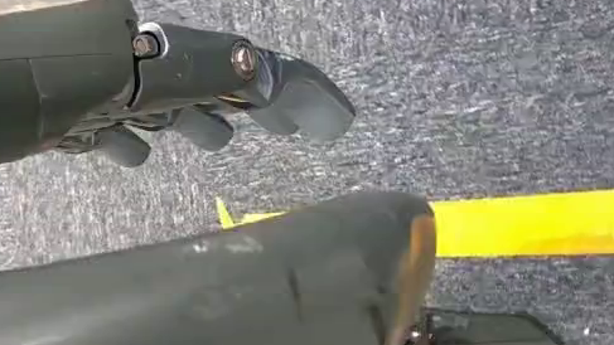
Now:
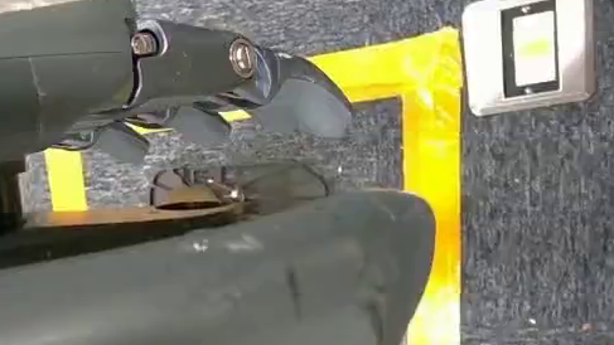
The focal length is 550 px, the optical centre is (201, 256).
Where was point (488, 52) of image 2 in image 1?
out of view
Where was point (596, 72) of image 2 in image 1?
out of view
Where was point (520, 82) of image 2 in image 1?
out of view
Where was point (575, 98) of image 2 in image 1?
out of view
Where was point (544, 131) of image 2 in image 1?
out of view
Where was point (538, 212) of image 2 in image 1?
out of view
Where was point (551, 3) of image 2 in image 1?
out of view
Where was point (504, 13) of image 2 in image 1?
out of view
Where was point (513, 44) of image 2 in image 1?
out of view
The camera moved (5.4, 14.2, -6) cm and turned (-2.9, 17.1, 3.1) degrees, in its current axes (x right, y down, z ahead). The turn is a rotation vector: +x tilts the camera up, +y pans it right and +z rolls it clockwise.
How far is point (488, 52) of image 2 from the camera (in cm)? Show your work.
Same point in image 1: out of view, so can't triangulate
Depth ≈ 61.4 cm
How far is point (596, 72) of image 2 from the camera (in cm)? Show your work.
Same point in image 1: out of view, so can't triangulate
Depth ≈ 58.7 cm
